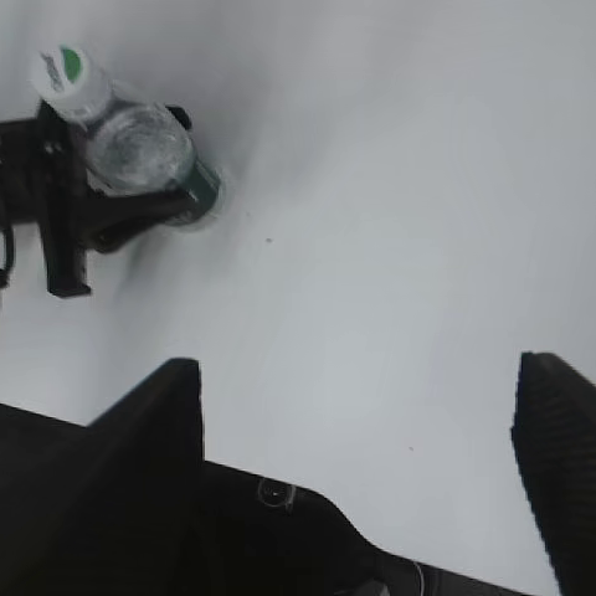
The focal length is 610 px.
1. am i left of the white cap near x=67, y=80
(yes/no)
No
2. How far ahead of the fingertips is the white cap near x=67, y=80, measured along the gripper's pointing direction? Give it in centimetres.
About 22.6 centimetres
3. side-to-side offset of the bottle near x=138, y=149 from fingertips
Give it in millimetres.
127 millimetres left
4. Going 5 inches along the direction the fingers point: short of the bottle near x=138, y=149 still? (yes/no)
Yes
